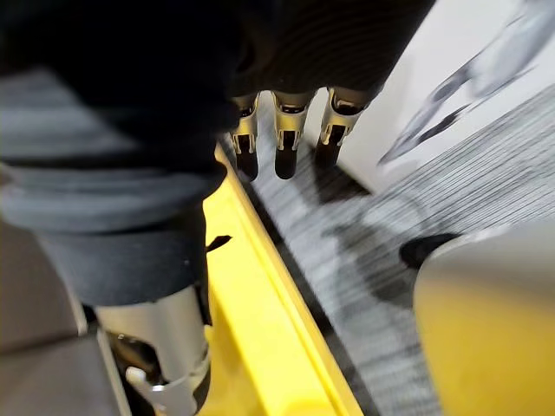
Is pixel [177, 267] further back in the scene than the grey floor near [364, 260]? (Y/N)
N
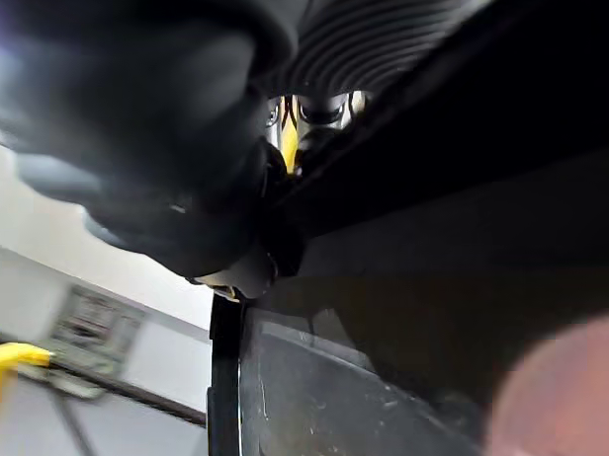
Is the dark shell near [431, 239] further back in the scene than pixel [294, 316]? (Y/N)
N
